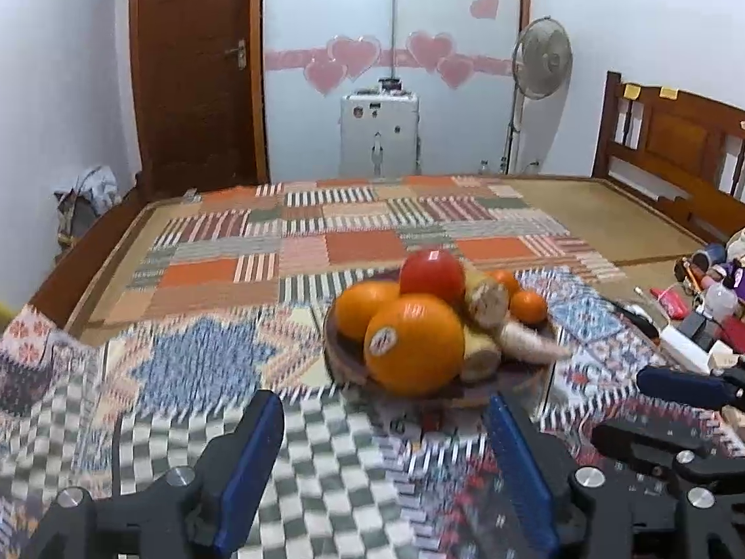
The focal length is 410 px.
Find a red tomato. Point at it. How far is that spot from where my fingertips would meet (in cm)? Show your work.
Where the fingertips would meet: at (386, 400), depth ≈ 13.1 cm
Red tomato: at (427, 272), depth ≈ 28.4 cm
Ahead = object depth - fingertip depth = 28.4 - 13.1 = 15.3 cm
Right of the fingertips ≈ 2.9 cm
Down from the fingertips ≈ -5.1 cm
Distance = √(ahead² + right² + down²) = √(15.3² + 2.9² + (-5.1)²) = 16.4 cm
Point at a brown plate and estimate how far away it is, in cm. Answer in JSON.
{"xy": [344, 355], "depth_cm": 30.4}
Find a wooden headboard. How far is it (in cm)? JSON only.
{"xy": [708, 154], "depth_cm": 101.4}
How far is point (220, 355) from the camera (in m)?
0.332
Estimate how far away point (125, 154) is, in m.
2.225
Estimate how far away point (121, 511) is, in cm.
6.1
